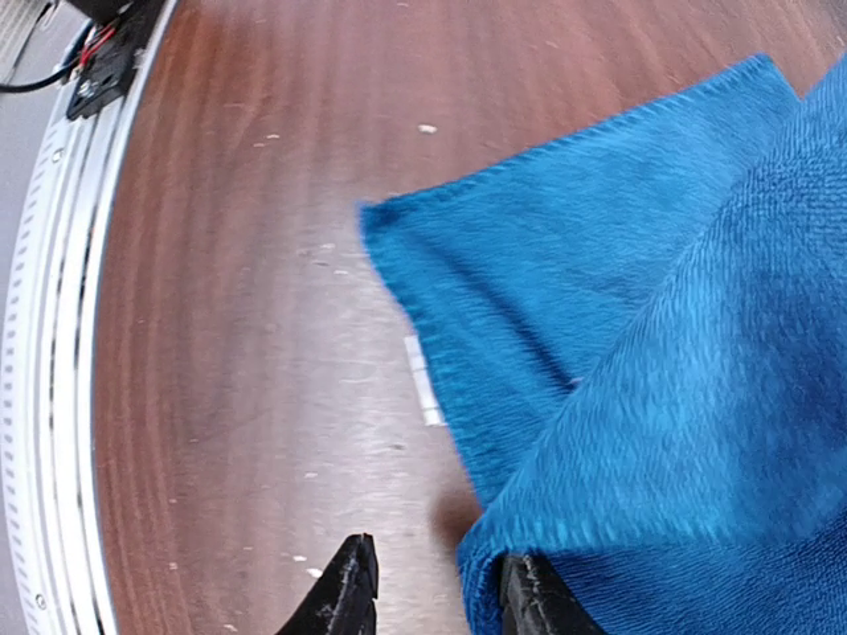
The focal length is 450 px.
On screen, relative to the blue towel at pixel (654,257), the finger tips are lower.
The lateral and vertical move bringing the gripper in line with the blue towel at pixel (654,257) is 2.2 inches to the right and 2.3 inches up.
